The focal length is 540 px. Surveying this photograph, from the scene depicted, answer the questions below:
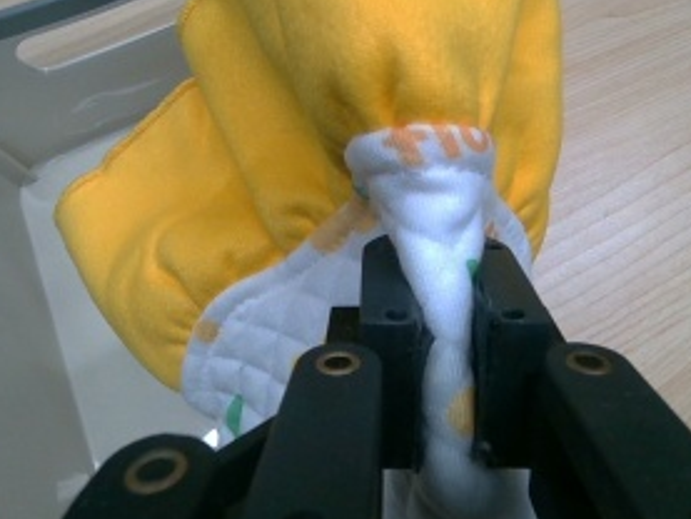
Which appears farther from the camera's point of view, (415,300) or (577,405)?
(415,300)

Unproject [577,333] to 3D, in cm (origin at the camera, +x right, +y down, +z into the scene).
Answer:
(11.6, 3.7, 26.4)

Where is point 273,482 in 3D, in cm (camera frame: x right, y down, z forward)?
(-0.7, 2.2, 5.4)

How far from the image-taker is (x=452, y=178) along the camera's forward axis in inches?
3.37

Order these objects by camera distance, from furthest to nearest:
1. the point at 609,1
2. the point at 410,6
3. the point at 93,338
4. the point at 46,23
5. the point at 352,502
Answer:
the point at 609,1 > the point at 93,338 > the point at 46,23 > the point at 410,6 > the point at 352,502

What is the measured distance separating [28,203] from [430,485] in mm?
291

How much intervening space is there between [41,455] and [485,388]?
215mm

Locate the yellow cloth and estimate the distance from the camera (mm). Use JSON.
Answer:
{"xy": [347, 86], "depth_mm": 88}

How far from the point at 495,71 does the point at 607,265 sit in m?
0.217

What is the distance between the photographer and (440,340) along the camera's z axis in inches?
3.41

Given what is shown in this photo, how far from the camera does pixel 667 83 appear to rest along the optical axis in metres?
0.309

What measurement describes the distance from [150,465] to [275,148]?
9.3 cm

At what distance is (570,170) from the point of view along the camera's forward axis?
0.294m

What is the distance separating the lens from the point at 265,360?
0.134m

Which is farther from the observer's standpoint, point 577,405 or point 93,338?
point 93,338

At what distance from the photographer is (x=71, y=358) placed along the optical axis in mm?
273

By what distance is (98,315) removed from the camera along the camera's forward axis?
0.280 metres

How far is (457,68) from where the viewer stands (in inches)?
3.42
